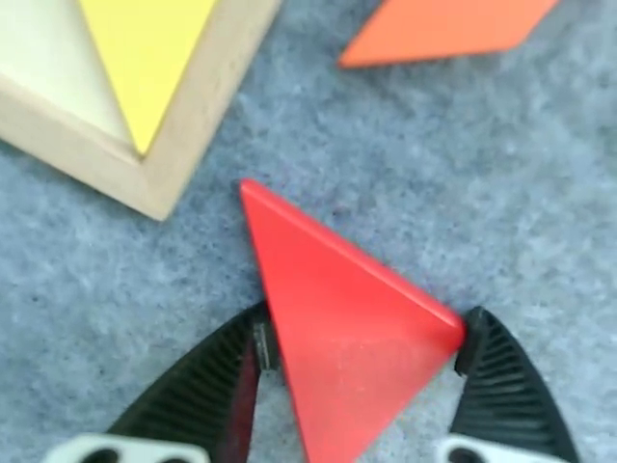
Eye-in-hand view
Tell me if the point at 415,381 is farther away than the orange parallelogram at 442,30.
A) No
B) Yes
B)

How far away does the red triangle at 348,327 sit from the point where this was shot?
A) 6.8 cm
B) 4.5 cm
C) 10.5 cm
C)

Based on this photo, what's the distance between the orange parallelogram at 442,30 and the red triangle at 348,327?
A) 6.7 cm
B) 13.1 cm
A)

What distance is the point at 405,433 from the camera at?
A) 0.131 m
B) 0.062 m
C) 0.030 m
A)

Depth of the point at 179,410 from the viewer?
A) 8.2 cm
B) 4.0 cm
A)

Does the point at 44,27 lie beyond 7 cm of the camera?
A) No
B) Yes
B)

